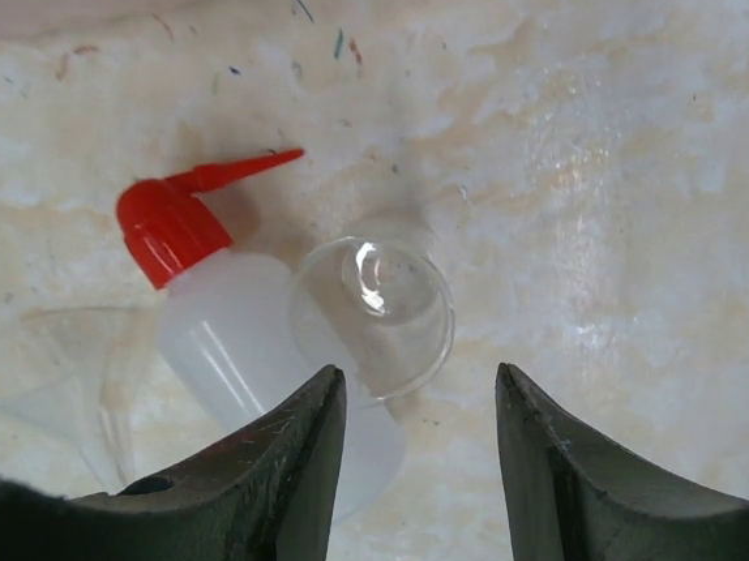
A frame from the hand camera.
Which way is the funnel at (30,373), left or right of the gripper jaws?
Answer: left
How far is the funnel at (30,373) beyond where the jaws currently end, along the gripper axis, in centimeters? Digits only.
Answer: 6.5
